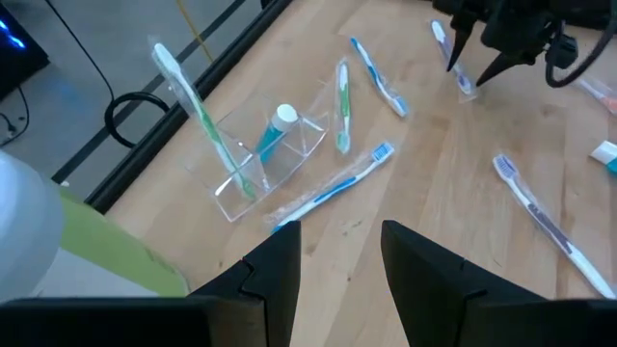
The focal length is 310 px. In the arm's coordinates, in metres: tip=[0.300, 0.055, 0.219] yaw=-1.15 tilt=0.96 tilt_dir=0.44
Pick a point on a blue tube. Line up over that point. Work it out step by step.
Blue tube: at (273, 130)
Where the gripper would land: (329, 333)
Gap right in the image ≈ -0.056 m
Gap up in the image ≈ 0.188 m
Image right, in the arm's axes = (cos(yaw), sin(yaw)) = (cos(-1.15), sin(-1.15)) = (0.408, -0.913)
Image up, in the arm's axes = (-sin(yaw), cos(yaw)) = (0.913, 0.408)
Move = gap right × image right + gap up × image up = -0.056 × (0.408, -0.913) + 0.188 × (0.913, 0.408) = (0.149, 0.128) m
Goal = tip + move = (0.300, 0.055) + (0.149, 0.128) = (0.449, 0.183) m
Distance to move = √(0.149² + 0.128²) = 0.196 m
Lined up before moving (within 0.02 m)? 0.196 ≥ 0.02, so no
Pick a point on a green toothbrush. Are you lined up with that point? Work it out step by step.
Green toothbrush: at (208, 125)
Where the gripper would land: (329, 333)
Gap right in the image ≈ -0.122 m
Gap up in the image ≈ 0.185 m
Image right, in the arm's axes = (cos(yaw), sin(yaw)) = (cos(-1.15), sin(-1.15)) = (0.408, -0.913)
Image up, in the arm's axes = (-sin(yaw), cos(yaw)) = (0.913, 0.408)
Move = gap right × image right + gap up × image up = -0.122 × (0.408, -0.913) + 0.185 × (0.913, 0.408) = (0.119, 0.187) m
Goal = tip + move = (0.300, 0.055) + (0.119, 0.187) = (0.419, 0.242) m
Distance to move = √(0.119² + 0.187²) = 0.222 m
Lined up (within 0.02 m)? 0.222 ≥ 0.02, so no
